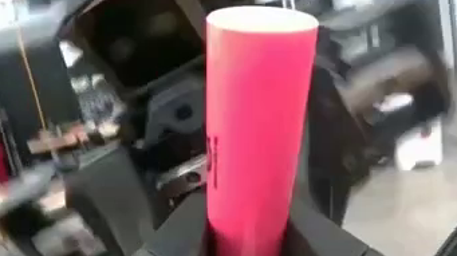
**Fingertips to the red marker at 252,165: how far in cm?**
3.6 cm

